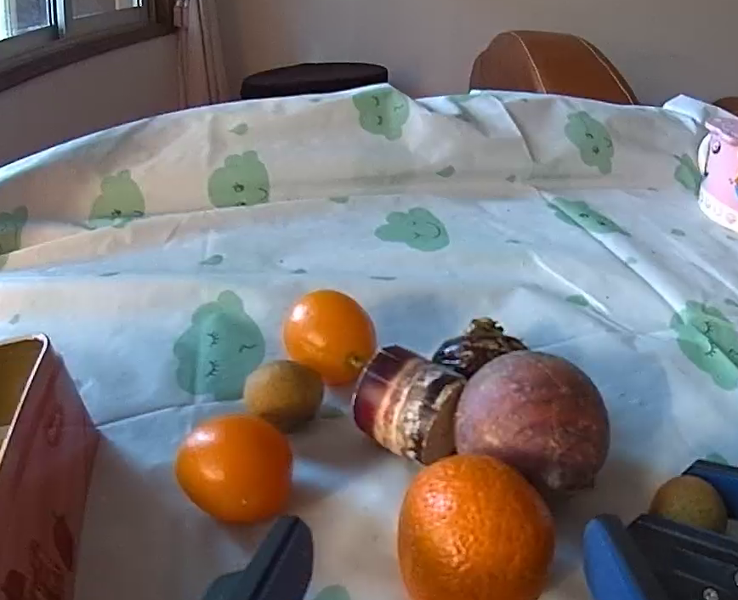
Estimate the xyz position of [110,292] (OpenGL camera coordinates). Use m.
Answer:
(-0.144, 0.009, -0.264)

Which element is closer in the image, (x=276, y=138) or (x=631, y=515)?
(x=631, y=515)

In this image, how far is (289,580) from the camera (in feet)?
0.309

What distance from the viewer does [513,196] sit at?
36.7 cm

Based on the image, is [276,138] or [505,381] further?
[276,138]

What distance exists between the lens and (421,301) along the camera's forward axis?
9.86 inches

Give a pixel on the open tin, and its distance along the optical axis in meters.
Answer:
[38, 457], 0.136 meters

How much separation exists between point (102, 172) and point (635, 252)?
1.223 feet

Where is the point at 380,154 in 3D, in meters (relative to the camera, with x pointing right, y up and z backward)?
(0.006, 0.108, -0.375)

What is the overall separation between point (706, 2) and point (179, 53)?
2434 mm

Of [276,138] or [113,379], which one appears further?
[276,138]

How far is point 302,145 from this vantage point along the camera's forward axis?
370 mm

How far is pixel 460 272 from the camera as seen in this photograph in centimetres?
27.5

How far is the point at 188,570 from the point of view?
0.137 meters

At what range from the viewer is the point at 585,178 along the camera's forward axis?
39.4 cm

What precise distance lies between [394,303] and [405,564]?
5.85 inches

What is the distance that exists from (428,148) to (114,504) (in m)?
0.315

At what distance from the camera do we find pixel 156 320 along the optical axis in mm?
247
